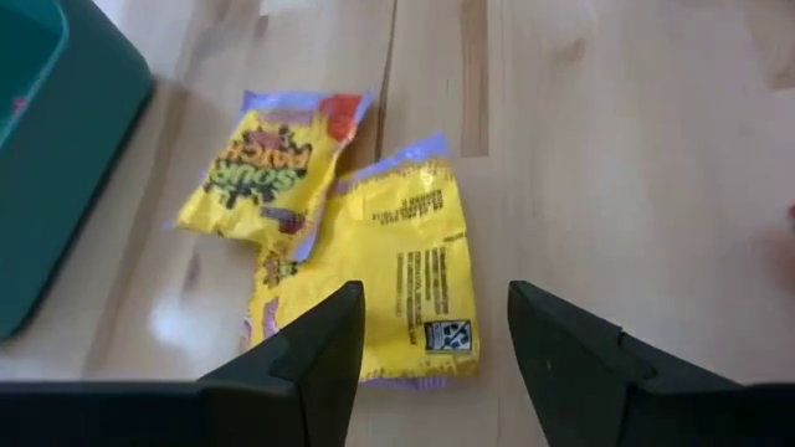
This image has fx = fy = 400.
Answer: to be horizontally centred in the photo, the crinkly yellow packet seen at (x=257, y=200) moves right.
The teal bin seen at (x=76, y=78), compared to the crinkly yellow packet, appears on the left side in the image.
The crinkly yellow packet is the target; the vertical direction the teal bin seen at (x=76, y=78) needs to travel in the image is down.
